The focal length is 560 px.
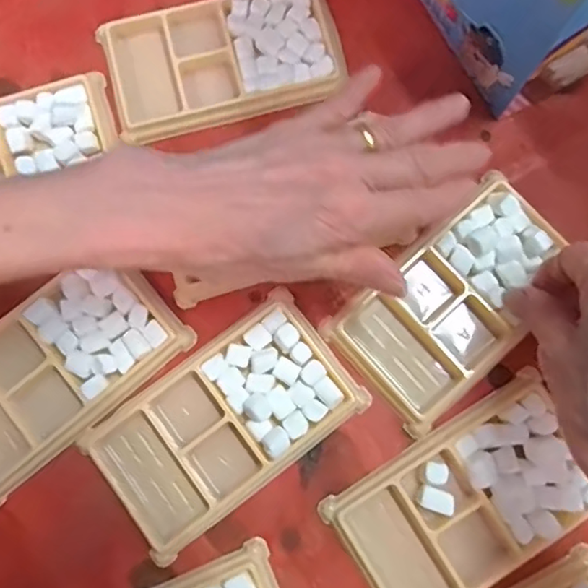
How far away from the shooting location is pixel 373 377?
0.31 meters

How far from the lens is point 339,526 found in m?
0.29

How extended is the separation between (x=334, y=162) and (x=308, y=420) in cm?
13.5

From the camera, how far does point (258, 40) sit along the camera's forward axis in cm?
33.7

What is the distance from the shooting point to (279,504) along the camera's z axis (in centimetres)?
29.7

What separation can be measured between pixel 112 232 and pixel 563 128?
0.26 meters

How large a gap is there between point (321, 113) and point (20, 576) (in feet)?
0.93

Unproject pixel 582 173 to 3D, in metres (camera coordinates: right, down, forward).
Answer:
(0.167, -0.070, 0.327)

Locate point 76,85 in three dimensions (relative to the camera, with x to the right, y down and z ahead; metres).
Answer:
(-0.126, -0.121, 0.328)

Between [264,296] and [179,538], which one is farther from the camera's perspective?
[264,296]

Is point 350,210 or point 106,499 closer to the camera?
point 350,210

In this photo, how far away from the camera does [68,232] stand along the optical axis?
218 mm

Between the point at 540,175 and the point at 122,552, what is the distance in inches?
12.32

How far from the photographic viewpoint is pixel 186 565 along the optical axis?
0.29 m

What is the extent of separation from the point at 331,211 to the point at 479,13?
6.07 inches

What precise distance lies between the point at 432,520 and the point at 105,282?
0.21 metres

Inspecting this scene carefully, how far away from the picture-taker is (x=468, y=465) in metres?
0.29

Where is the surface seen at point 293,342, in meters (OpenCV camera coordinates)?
(0.000, 0.026, 0.298)

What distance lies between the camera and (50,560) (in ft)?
0.97

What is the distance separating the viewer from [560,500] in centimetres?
28.9

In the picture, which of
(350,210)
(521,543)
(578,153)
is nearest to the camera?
(350,210)

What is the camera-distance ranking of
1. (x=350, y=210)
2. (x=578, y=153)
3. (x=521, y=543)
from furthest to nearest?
1. (x=578, y=153)
2. (x=521, y=543)
3. (x=350, y=210)

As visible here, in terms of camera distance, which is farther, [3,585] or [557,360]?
[3,585]
